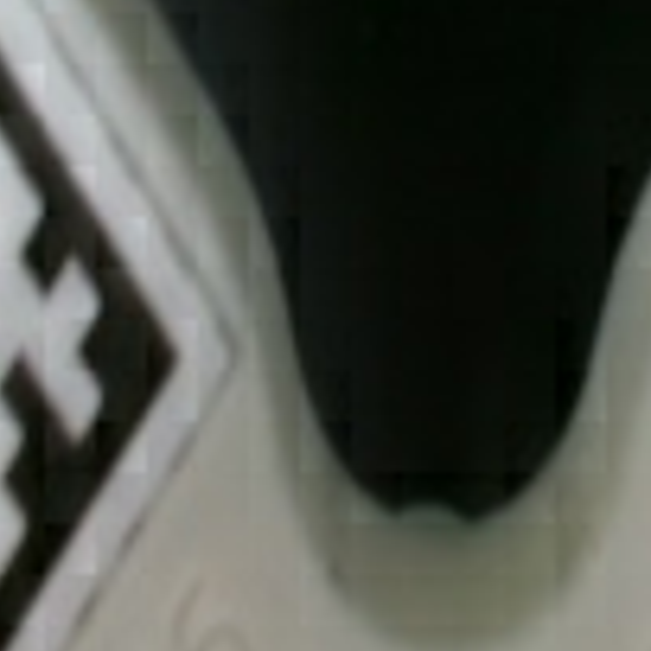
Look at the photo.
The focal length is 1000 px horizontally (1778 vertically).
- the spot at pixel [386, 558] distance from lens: 2.8 inches
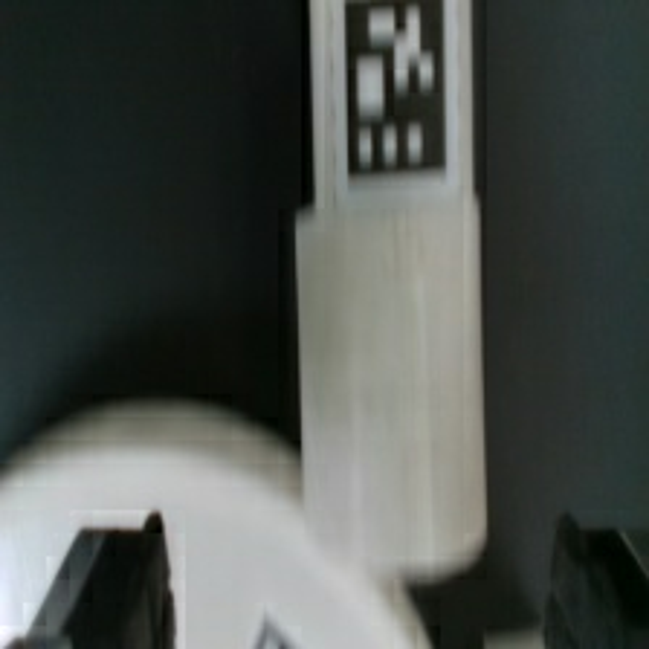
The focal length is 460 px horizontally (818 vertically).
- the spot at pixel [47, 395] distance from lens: 5.2 inches
